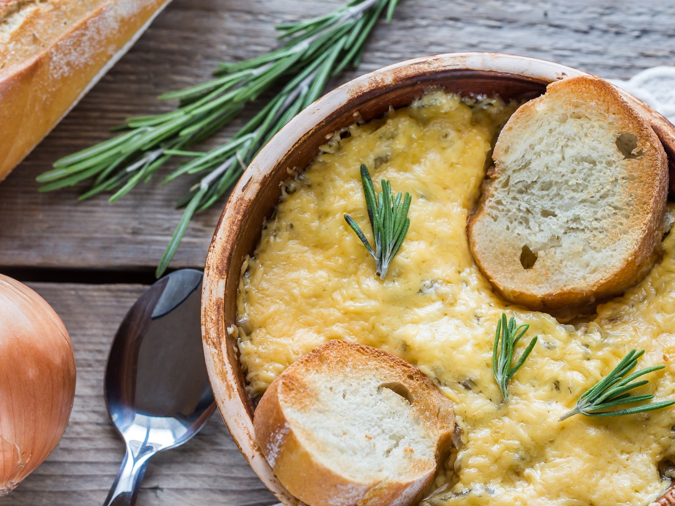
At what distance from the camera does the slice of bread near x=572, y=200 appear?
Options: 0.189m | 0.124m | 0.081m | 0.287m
0.287m
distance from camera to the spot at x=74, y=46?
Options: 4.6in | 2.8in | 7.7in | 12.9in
12.9in
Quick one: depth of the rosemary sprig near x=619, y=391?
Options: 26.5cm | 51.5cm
26.5cm
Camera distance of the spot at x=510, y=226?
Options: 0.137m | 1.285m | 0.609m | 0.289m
0.289m
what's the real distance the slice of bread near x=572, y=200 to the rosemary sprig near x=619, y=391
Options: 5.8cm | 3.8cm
5.8cm
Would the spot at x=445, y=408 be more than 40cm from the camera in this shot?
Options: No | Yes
No
